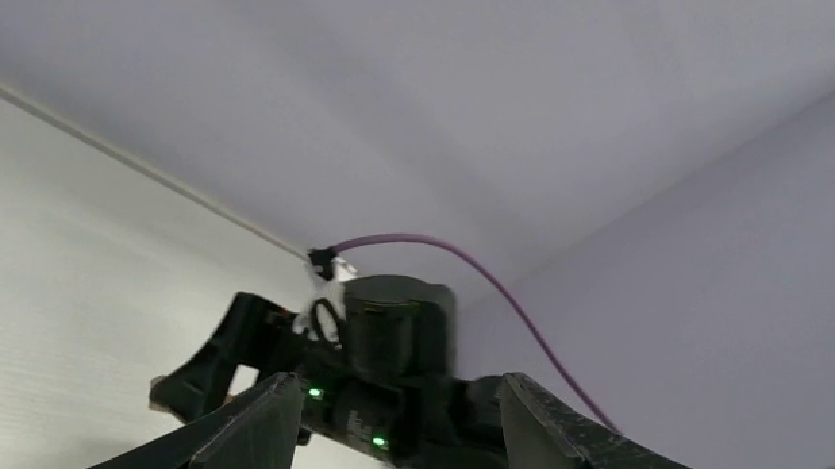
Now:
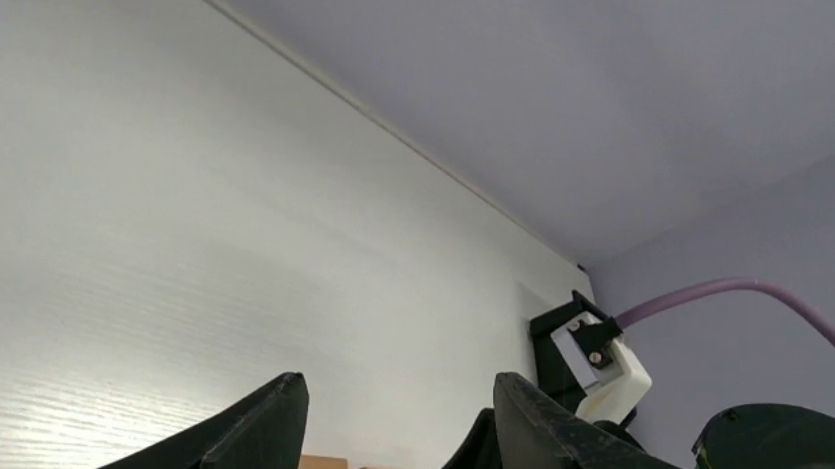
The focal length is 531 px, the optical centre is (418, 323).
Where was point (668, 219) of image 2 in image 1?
[498, 274]
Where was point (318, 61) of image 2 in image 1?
[169, 160]
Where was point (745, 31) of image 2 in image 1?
[518, 134]
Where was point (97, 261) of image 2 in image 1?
out of view
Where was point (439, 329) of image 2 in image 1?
hidden
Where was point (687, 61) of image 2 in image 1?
[480, 155]
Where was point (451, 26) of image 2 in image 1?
[283, 132]
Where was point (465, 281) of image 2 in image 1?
hidden
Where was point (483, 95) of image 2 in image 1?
[319, 183]
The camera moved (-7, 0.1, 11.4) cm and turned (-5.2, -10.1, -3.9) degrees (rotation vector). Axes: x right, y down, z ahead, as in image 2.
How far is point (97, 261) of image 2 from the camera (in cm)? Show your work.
Match in image 1: out of view, so can't triangulate
Depth by eye ≈ 32.5 cm
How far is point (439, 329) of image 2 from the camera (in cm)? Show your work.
Match in image 1: hidden, so can't triangulate
Depth by eye ≈ 57.0 cm
